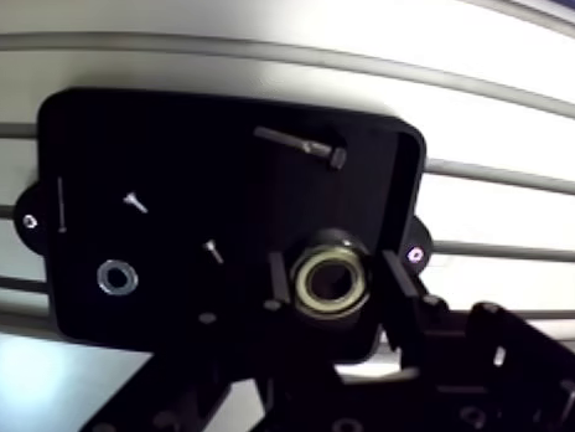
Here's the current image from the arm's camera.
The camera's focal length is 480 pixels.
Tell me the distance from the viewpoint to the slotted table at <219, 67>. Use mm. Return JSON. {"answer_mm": 232}
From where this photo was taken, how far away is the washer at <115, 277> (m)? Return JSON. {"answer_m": 0.259}
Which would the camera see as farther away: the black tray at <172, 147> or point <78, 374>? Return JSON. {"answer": "point <78, 374>"}
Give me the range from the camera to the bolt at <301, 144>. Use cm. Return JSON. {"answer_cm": 23.3}
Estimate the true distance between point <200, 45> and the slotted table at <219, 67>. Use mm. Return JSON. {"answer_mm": 16}
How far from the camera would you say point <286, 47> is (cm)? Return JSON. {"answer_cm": 23.3}
